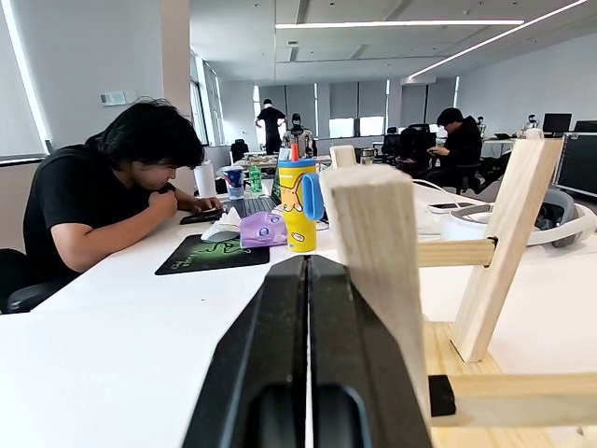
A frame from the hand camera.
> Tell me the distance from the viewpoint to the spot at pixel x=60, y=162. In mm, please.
740 mm
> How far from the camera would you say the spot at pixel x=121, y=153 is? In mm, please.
810 mm
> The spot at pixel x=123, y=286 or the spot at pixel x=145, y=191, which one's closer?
The spot at pixel x=123, y=286
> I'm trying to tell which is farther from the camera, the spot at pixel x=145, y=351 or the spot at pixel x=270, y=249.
The spot at pixel x=270, y=249
